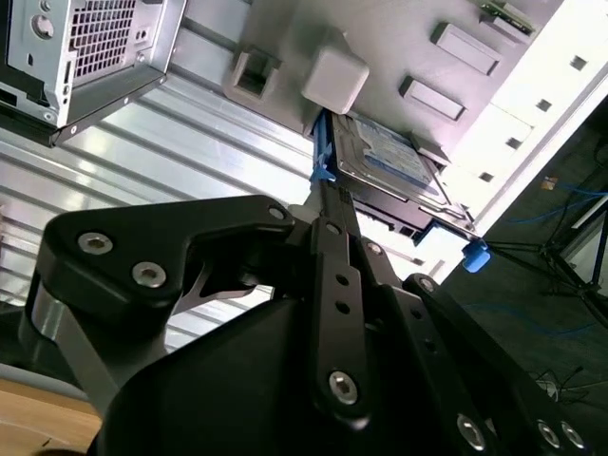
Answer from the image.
Which of point (377, 269) and the disk at (391, 157) is the camera farther from?
the disk at (391, 157)

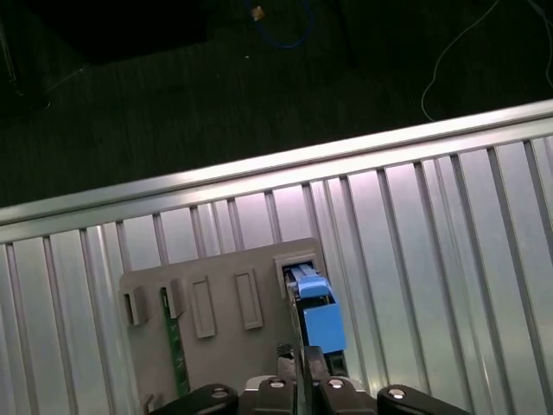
Which of point (320, 70) and point (341, 283) is the camera farther from?
point (320, 70)

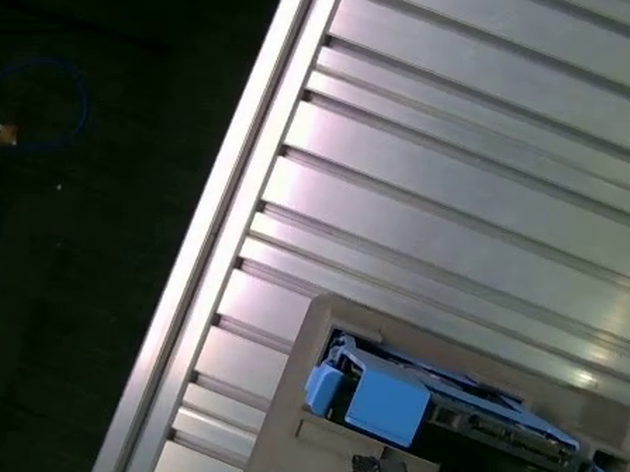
Which of point (381, 295) and point (173, 96) is the camera farther from?
point (173, 96)

